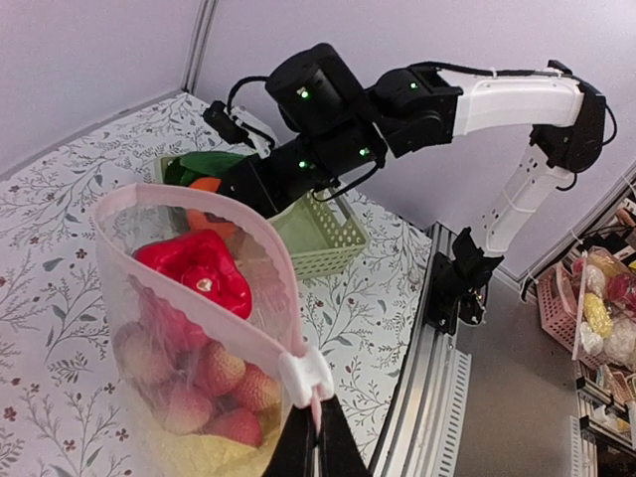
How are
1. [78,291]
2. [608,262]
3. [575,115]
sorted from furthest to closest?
1. [608,262]
2. [78,291]
3. [575,115]

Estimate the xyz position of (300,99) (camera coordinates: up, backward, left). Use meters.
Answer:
(0.109, -0.261, 0.011)

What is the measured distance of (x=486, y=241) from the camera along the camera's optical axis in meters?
0.49

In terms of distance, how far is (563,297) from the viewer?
0.62 meters

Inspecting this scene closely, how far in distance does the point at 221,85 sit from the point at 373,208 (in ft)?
1.62

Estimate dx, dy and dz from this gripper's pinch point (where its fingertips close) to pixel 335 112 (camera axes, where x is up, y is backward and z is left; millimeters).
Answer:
(155, -183, -17)

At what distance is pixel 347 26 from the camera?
609 mm

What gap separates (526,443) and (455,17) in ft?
2.61

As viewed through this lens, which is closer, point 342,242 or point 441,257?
point 342,242

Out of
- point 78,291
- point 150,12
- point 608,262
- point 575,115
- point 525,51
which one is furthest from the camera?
point 608,262

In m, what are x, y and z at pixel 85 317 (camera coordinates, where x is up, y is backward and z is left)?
(-0.102, -0.342, 0.280)

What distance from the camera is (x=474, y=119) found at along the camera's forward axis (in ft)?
0.97

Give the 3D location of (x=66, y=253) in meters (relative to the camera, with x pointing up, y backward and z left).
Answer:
(-0.027, -0.381, 0.342)

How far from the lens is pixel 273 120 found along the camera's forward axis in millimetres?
791

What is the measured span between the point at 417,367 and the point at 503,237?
24.4 cm

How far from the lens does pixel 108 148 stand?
0.54m

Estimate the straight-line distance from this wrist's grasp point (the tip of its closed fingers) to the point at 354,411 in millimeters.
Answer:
359

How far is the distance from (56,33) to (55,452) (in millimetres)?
593

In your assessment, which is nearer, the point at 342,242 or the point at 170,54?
the point at 342,242

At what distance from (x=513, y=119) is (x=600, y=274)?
57.9 centimetres

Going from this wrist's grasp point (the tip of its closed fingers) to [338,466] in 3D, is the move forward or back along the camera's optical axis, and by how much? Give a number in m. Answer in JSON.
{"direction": "back", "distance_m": 0.035}

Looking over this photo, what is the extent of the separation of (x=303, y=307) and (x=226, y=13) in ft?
2.27

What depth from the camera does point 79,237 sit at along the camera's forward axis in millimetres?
406

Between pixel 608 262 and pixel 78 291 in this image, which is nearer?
pixel 78 291

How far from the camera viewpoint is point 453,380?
0.49 meters

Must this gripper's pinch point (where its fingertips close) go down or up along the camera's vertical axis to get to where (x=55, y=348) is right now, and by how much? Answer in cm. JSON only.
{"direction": "down", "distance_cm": 8.1}

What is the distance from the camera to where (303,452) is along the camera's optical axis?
6.3 centimetres
